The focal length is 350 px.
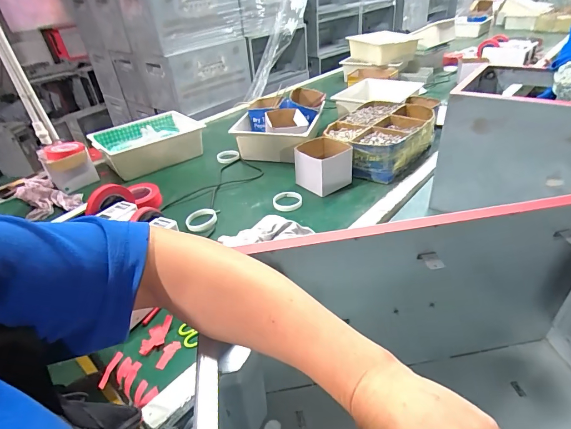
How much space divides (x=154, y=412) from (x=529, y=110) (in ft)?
2.930

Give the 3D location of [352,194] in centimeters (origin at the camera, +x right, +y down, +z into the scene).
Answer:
(20.0, -5.9, 104.1)

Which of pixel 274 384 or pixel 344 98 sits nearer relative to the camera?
pixel 274 384

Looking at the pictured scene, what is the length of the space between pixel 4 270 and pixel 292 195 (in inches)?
32.54

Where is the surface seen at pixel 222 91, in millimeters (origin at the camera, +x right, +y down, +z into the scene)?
(-388, -757, 2144)

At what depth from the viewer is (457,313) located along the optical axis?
575 millimetres

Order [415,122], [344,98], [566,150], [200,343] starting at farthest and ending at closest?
[344,98], [415,122], [566,150], [200,343]

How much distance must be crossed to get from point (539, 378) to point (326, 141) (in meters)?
0.776

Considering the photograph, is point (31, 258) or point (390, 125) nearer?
point (31, 258)

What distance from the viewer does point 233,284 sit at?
10.15 inches

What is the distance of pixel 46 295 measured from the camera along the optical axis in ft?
0.767

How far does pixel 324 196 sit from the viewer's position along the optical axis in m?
1.036

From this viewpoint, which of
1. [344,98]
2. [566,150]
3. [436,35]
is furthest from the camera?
[436,35]

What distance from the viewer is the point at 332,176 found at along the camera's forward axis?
3.313ft

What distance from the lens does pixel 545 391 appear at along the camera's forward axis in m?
0.569

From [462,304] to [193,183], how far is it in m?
0.885

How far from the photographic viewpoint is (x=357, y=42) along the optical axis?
6.876 feet

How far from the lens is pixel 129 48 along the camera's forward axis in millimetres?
1831

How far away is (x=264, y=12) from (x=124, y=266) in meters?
2.118

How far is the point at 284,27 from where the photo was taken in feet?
6.994

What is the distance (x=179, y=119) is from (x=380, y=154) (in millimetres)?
845

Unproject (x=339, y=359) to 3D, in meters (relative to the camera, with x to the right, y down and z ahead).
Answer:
(0.035, 0.095, 0.228)

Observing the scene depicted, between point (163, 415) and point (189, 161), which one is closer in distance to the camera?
point (163, 415)
